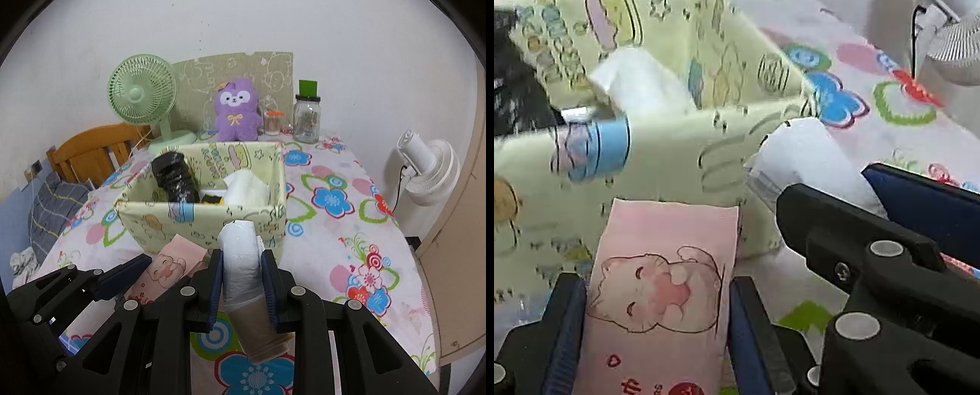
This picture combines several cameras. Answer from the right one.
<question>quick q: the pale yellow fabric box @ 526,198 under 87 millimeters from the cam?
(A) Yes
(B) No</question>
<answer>(B)</answer>
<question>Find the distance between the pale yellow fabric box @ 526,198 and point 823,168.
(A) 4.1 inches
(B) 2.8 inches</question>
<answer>(A)</answer>
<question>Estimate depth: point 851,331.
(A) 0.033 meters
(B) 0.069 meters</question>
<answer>(B)</answer>
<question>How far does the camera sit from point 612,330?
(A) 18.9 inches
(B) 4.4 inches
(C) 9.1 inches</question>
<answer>(B)</answer>
